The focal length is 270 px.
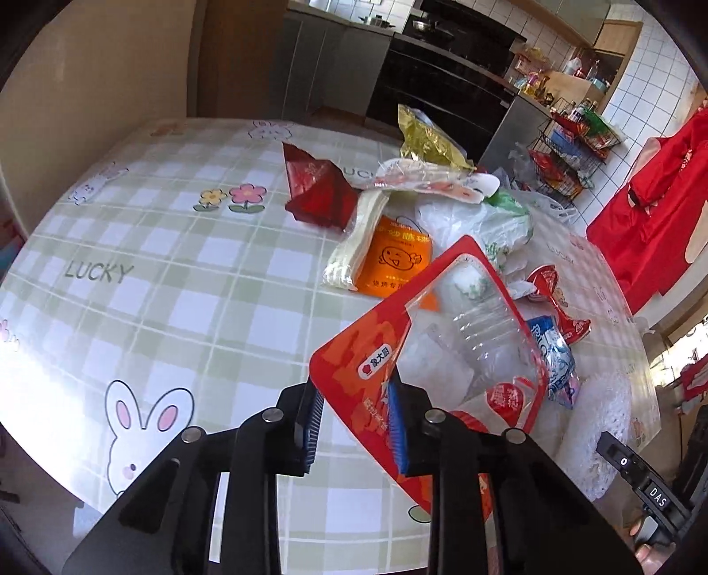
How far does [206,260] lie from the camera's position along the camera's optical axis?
0.21 metres

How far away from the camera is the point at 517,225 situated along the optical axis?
0.23 meters

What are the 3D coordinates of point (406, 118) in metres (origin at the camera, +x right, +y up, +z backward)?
(0.068, 0.219, -0.284)

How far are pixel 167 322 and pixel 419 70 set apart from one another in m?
1.99

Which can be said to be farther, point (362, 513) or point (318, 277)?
point (318, 277)

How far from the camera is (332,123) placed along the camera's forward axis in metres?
1.61

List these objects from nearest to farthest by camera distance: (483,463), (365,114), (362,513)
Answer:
1. (483,463)
2. (362,513)
3. (365,114)

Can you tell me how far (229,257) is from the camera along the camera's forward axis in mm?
217

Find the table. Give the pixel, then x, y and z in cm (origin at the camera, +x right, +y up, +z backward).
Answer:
[177, 288], at (-14.0, 0.5, -18.7)

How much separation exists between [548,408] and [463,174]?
277mm

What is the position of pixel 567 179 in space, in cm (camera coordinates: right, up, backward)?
(123.0, 65.2, -108.9)

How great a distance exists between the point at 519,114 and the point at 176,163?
79.64 inches

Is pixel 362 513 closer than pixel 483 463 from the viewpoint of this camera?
No

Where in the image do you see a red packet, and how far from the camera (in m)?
(376, 354), 0.100 m

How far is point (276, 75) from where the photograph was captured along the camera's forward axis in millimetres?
840

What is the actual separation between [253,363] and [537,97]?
2.27 metres

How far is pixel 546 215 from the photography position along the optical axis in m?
0.52

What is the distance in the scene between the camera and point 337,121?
1.67 metres

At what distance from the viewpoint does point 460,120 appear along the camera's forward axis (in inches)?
60.46
